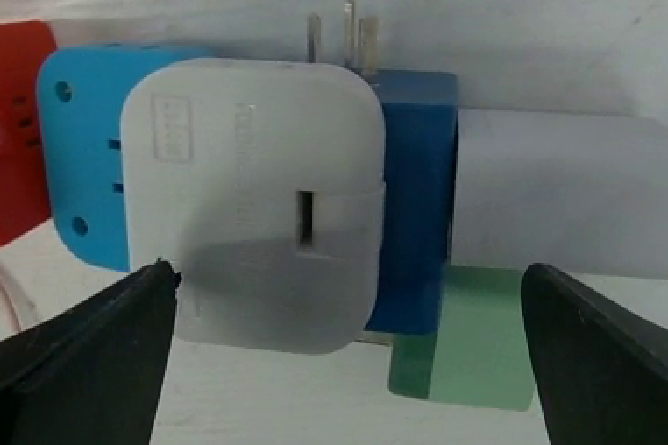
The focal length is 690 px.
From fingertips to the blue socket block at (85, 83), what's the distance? Around 93 mm, I'd say.
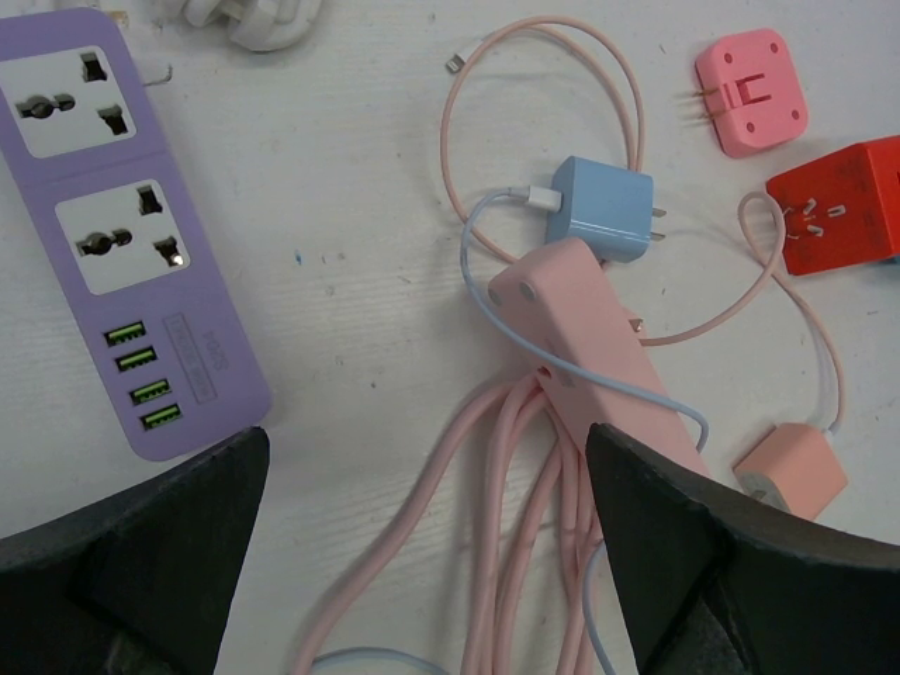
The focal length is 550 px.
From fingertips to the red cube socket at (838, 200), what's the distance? Around 264 mm, I'd say.
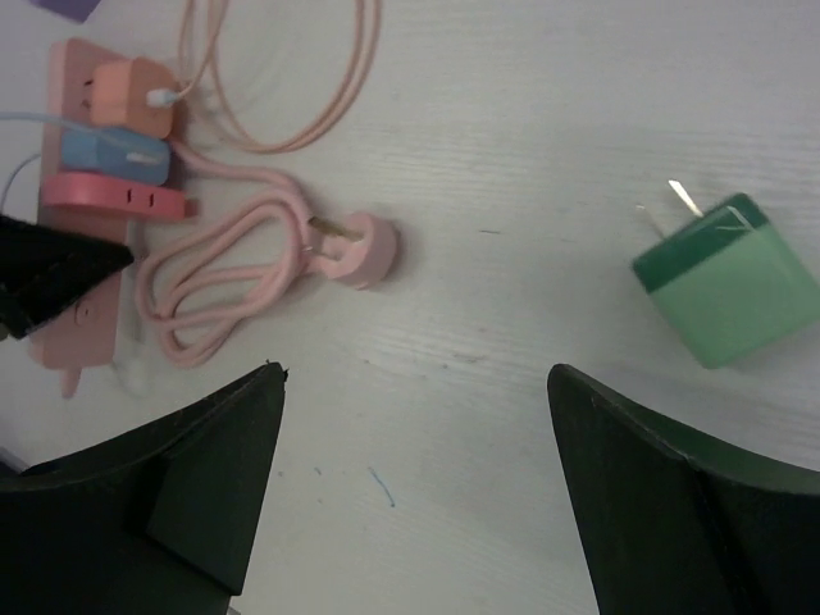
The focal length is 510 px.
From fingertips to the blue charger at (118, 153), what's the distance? Around 236 mm, I'd say.
